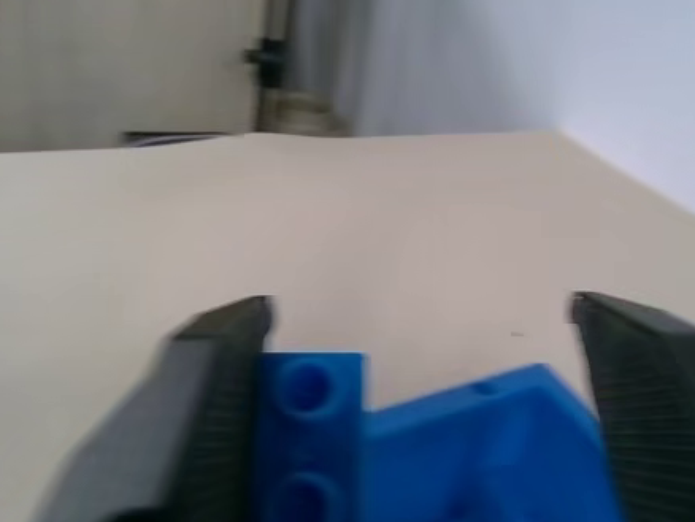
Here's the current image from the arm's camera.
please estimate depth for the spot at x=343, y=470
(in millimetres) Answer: 83 millimetres
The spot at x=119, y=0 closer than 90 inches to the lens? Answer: yep
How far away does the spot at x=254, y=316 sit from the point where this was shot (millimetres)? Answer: 92 millimetres
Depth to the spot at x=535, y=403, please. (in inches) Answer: 9.2 inches
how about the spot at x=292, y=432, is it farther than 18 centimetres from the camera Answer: nope
